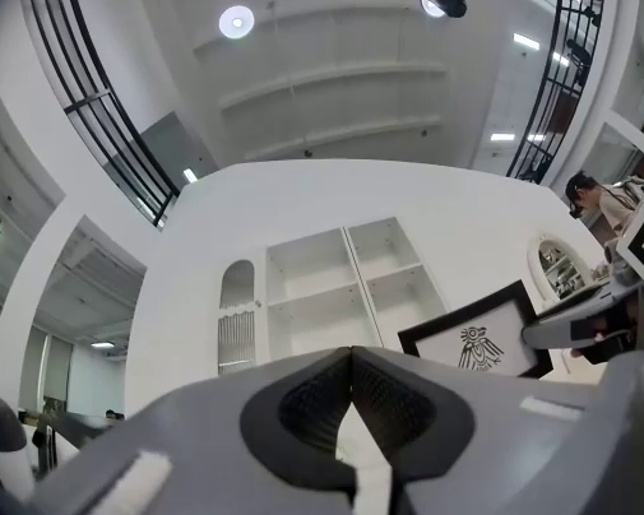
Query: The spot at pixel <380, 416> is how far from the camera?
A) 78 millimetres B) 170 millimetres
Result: A) 78 millimetres
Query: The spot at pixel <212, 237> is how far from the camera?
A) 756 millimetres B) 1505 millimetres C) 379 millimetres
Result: B) 1505 millimetres
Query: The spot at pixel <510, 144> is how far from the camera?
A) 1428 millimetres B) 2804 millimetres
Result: B) 2804 millimetres
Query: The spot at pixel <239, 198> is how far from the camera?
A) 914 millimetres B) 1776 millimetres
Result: B) 1776 millimetres
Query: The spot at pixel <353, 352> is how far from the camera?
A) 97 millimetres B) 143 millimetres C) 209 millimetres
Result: A) 97 millimetres
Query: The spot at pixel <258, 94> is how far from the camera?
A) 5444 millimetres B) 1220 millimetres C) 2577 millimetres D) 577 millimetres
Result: C) 2577 millimetres
